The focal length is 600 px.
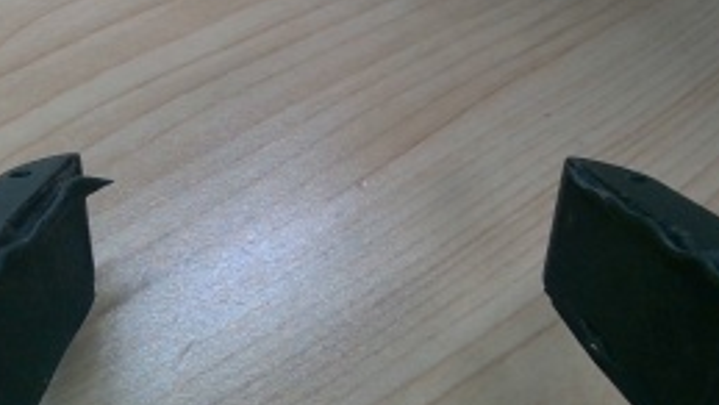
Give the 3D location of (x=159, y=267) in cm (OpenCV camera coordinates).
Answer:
(-3.8, 1.2, 11.1)

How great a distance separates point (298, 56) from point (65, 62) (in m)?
0.054

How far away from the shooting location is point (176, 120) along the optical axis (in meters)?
0.128

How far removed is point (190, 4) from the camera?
0.145m

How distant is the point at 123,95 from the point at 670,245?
0.106 m

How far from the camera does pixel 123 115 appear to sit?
12.5cm

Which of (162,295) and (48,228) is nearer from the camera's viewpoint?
(48,228)

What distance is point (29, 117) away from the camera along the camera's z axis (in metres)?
0.120

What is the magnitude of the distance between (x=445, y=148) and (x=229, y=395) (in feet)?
0.239

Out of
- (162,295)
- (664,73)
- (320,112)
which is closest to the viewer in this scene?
(162,295)

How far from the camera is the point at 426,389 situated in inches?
4.43

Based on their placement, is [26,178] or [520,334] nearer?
[26,178]

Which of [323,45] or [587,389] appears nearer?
[587,389]

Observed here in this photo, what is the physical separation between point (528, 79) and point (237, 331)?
0.098 m

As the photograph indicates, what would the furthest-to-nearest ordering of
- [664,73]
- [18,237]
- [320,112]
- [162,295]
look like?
[664,73] > [320,112] > [162,295] > [18,237]

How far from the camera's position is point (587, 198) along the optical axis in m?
0.091

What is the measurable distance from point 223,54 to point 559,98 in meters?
0.084

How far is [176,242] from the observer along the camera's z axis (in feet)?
0.375

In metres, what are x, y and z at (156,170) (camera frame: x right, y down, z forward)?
(-0.042, -0.007, 0.121)

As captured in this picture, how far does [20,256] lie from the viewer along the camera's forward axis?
0.071 m

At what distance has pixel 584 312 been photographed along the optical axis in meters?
0.095

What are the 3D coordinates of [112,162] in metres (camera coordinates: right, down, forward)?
(-0.051, -0.008, 0.120)
